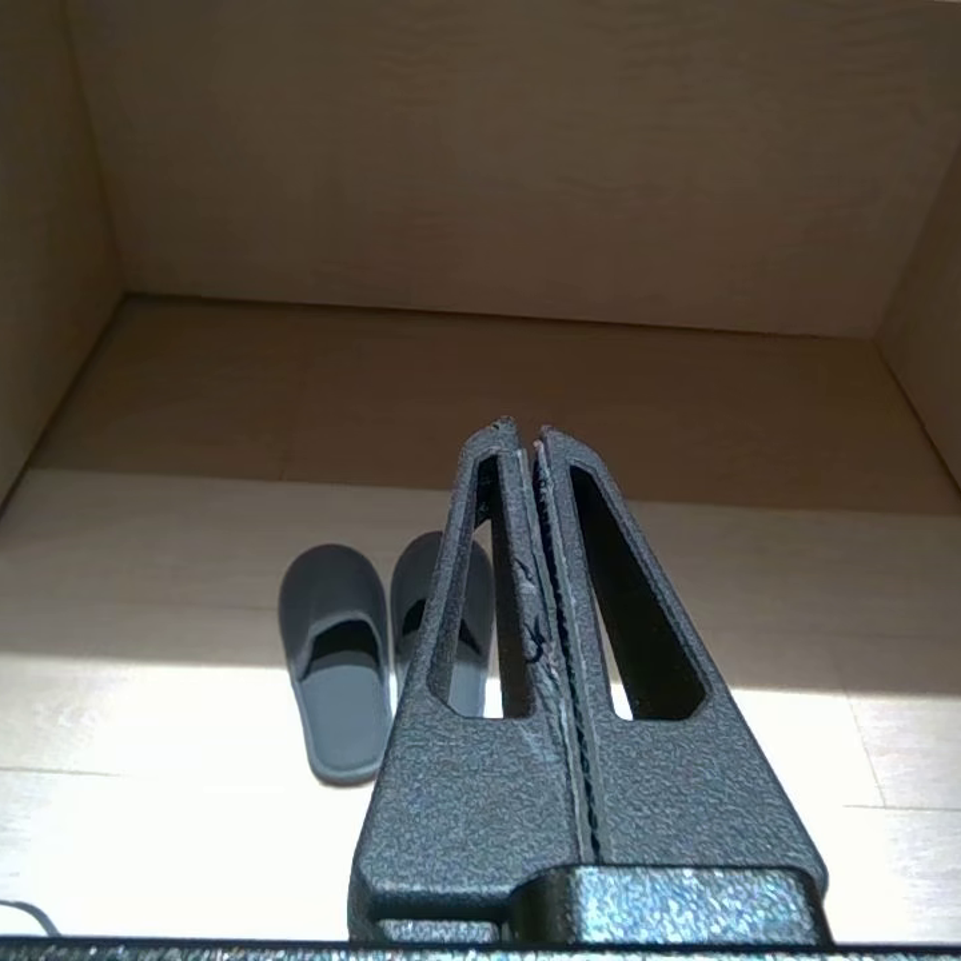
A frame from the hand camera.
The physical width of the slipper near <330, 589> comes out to 0.095 meters.
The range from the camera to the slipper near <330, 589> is 0.860 meters.
